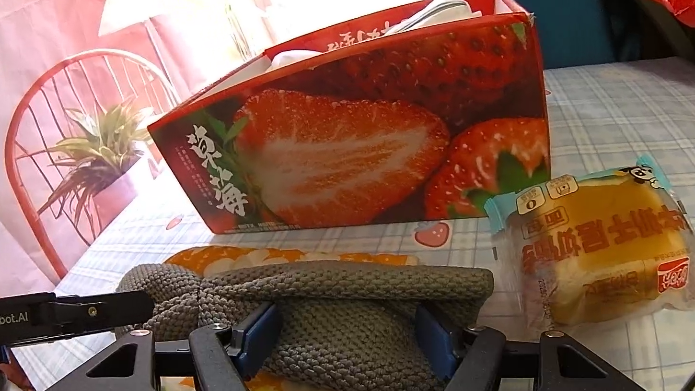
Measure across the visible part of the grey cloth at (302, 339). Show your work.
Physical span ≈ 4.6 cm
Opposite edges: (300, 381), (306, 262)
Span in pixels = sqrt((306 - 300)^2 + (381 - 262)^2) = 119 px
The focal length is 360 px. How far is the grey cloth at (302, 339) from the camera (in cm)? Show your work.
Distance = focal length * physical span / span in pixels = 360 * 4.6 / 119 = 13.9 cm
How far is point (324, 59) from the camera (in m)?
0.191
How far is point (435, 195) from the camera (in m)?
0.232
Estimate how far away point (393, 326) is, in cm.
12.6
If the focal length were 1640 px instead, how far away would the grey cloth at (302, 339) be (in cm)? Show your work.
Distance = focal length * physical span / span in pixels = 1640 * 4.6 / 119 = 63.4 cm
